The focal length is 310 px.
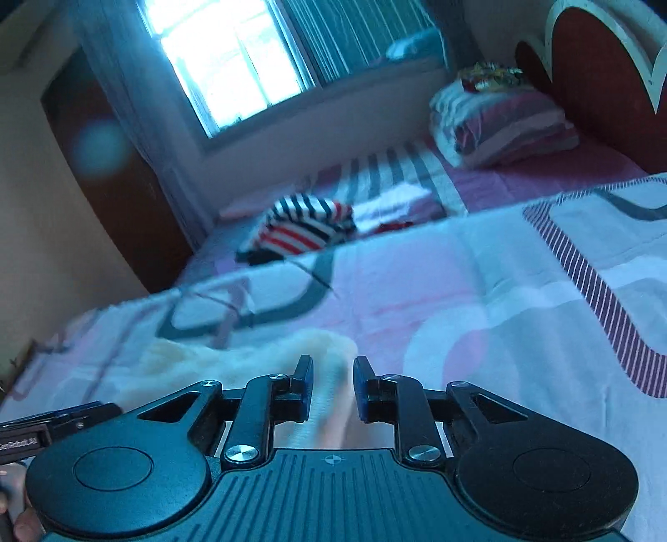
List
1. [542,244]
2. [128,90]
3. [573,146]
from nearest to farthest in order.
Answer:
[542,244] < [573,146] < [128,90]

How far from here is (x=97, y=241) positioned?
205.4 centimetres

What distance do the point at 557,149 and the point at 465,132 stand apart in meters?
0.359

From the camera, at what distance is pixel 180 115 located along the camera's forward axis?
1.594 m

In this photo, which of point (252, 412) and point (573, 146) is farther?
point (573, 146)

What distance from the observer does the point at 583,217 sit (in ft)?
0.720

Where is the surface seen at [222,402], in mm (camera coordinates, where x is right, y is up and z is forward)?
(-32, -33, 82)

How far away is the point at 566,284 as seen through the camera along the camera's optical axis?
0.180 meters

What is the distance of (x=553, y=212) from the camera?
244mm

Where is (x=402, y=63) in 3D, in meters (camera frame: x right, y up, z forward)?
(0.371, 1.222, 1.341)

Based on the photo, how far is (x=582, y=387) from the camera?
0.124 metres

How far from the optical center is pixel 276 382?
9.1cm

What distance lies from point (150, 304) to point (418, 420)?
500mm

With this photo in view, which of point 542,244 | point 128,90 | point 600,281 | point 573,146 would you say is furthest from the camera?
point 128,90

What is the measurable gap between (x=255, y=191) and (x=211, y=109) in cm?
70.7

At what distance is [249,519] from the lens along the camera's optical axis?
3.9cm

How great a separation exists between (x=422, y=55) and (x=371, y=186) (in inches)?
38.16

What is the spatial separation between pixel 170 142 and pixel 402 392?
6.962 feet

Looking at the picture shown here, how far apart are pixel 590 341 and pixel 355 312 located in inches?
6.98

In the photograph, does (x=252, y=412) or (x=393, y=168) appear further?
(x=393, y=168)

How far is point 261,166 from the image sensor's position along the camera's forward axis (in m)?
1.737

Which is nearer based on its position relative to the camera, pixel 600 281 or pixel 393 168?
pixel 600 281

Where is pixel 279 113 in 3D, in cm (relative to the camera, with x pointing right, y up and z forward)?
(-31.3, 99.7, 155.6)
